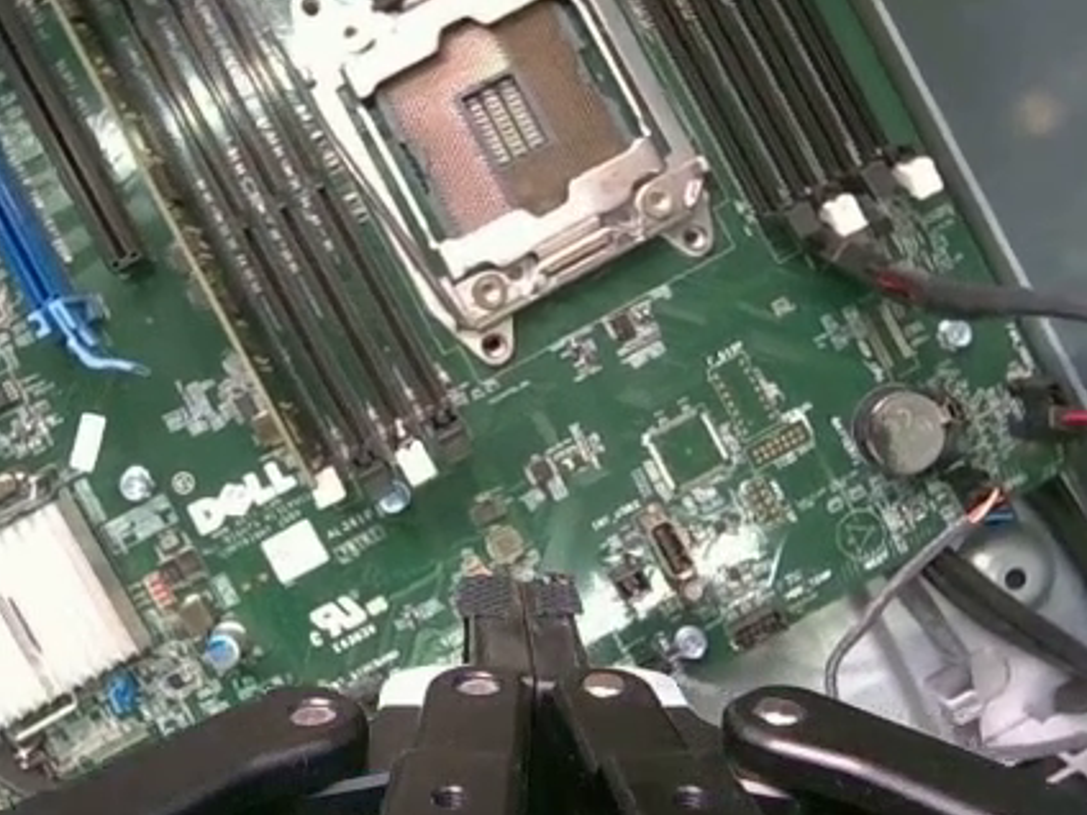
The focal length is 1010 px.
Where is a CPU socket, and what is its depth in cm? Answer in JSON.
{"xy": [498, 111], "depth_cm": 24.7}
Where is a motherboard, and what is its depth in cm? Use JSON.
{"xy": [252, 183], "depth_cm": 24.5}
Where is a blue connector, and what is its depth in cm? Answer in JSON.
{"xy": [65, 316], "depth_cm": 23.0}
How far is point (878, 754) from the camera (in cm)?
9.4
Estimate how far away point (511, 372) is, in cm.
24.9
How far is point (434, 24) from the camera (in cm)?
24.3
